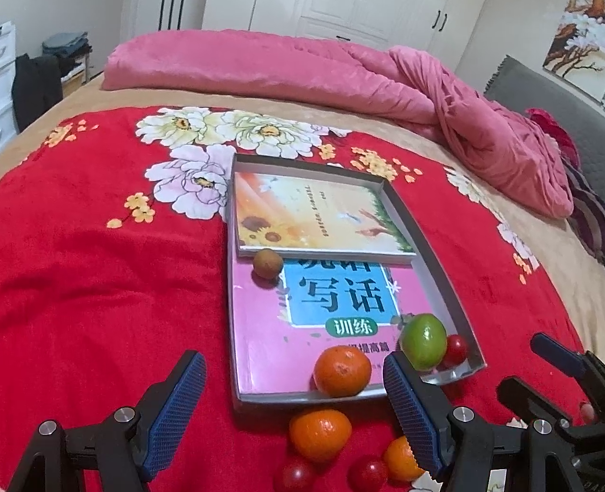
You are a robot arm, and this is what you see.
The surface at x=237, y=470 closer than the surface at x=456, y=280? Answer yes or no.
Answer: Yes
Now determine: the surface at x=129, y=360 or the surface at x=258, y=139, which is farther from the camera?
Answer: The surface at x=258, y=139, it's more distant.
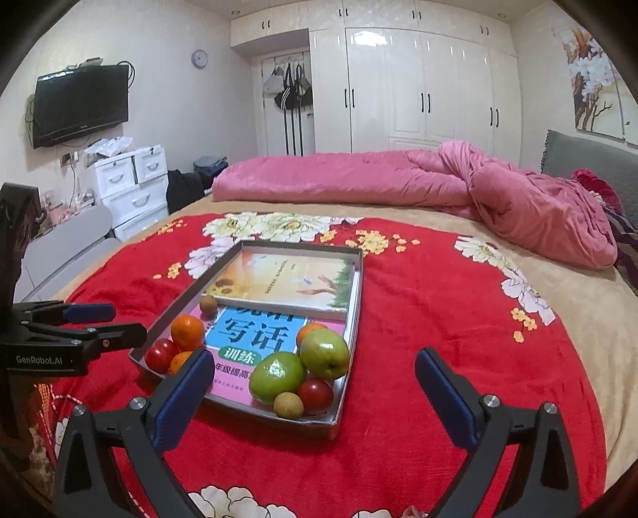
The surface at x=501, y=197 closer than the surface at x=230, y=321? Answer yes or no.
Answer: No
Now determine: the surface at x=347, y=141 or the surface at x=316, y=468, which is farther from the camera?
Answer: The surface at x=347, y=141, it's more distant.
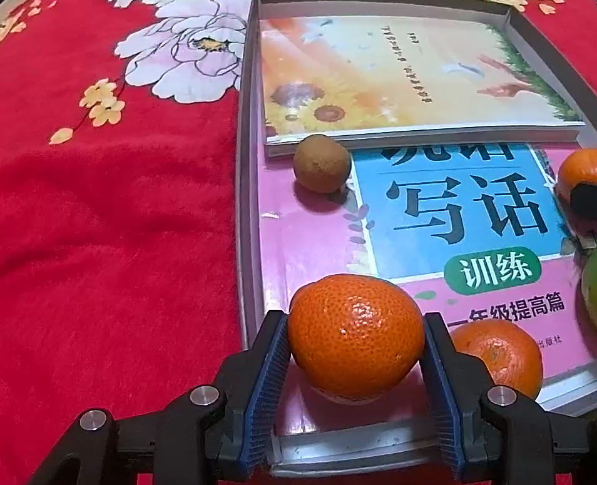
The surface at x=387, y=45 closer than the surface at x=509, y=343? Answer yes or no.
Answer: No
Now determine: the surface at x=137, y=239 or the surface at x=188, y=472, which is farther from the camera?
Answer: The surface at x=137, y=239, it's more distant.
